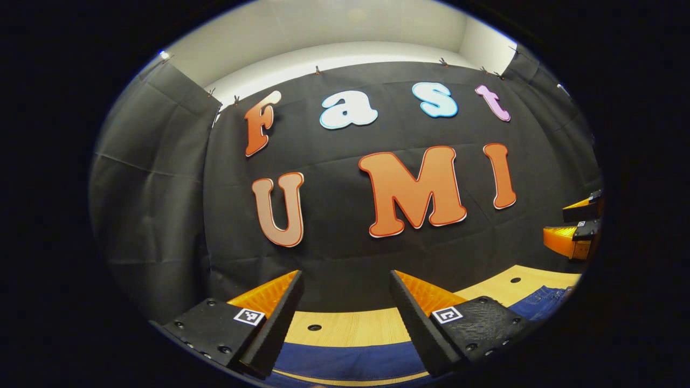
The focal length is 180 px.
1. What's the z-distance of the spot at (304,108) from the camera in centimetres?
Estimated at 67.1 cm.
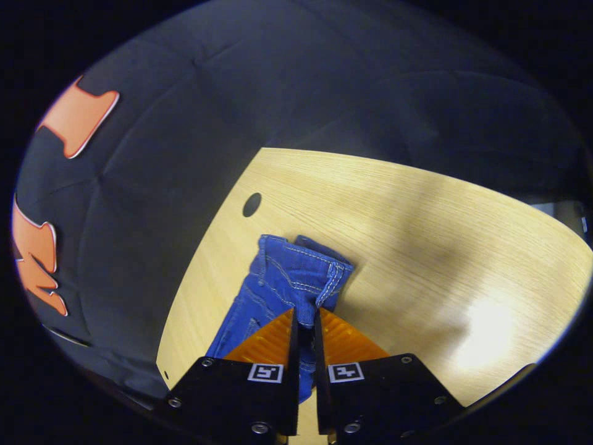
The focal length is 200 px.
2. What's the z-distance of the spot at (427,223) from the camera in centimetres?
Estimated at 14.9 cm.
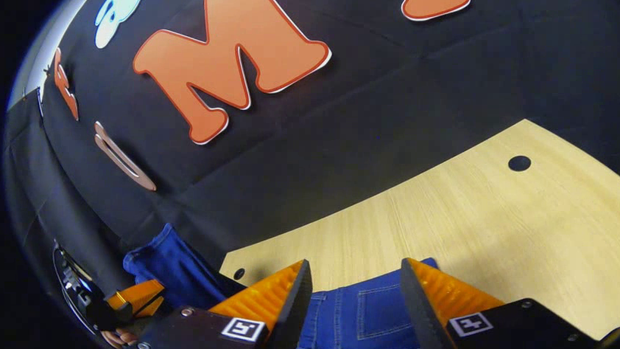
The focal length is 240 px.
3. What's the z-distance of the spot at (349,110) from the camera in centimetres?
Estimated at 43.2 cm.
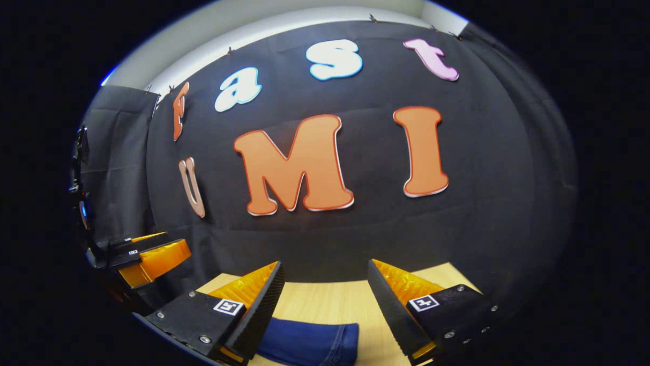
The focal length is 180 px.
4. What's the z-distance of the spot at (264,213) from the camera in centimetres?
Estimated at 52.2 cm.
